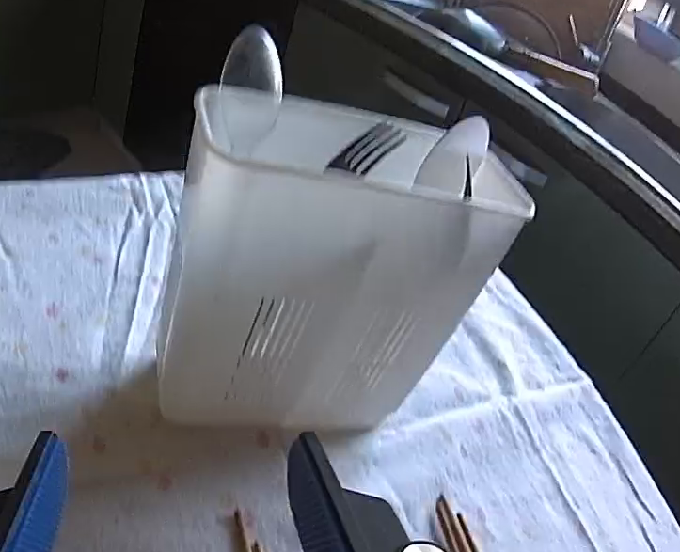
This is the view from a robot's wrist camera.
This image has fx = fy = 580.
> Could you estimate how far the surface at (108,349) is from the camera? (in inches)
11.8 inches
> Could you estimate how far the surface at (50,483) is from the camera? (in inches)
3.6 inches
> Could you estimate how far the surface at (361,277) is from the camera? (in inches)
9.3 inches
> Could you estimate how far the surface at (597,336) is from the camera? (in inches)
28.2 inches
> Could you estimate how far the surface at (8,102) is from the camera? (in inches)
62.0 inches
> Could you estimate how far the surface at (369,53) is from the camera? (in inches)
35.7 inches
